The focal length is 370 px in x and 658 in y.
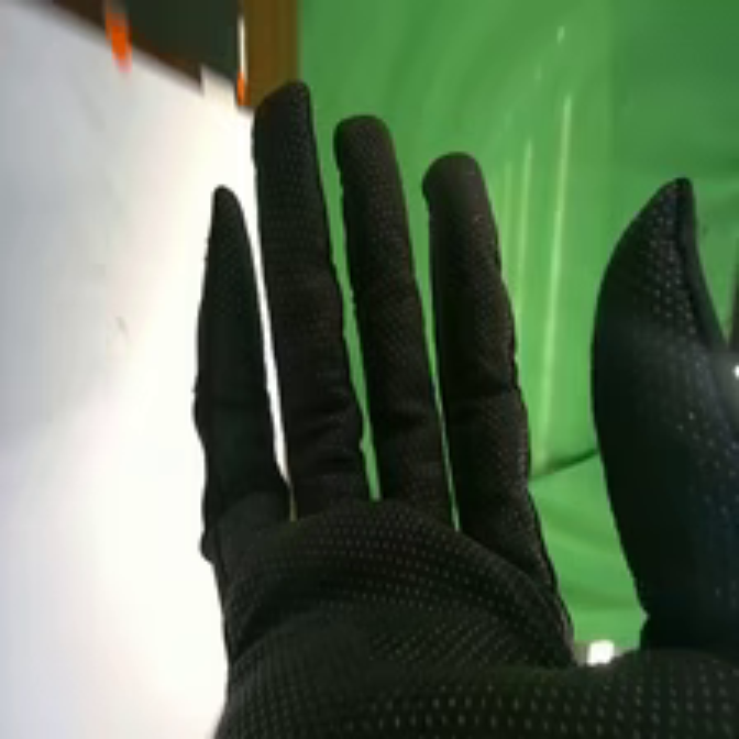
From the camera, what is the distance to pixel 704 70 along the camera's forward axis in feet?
3.459

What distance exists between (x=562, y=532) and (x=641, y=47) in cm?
86.2

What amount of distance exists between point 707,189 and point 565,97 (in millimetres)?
461

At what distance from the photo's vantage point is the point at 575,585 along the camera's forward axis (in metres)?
1.273

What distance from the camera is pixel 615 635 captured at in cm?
126.2

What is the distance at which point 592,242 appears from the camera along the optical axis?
117.1 centimetres

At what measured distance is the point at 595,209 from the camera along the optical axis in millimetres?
1153

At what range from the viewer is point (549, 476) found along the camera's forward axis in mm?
1256

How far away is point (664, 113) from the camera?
108.3 centimetres

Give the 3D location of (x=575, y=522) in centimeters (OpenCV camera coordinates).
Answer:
(68.5, 29.7, 125.5)

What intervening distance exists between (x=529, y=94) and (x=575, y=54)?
0.135 metres

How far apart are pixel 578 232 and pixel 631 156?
18.5 centimetres

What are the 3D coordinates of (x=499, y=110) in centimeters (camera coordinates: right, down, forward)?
(36.5, -41.7, 107.2)

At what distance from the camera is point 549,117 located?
3.592 ft

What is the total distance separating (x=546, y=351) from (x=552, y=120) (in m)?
0.408

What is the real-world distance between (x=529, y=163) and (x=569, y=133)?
120 millimetres

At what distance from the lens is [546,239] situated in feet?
3.880

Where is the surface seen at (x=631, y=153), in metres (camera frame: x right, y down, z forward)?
(0.779, -0.362, 1.114)
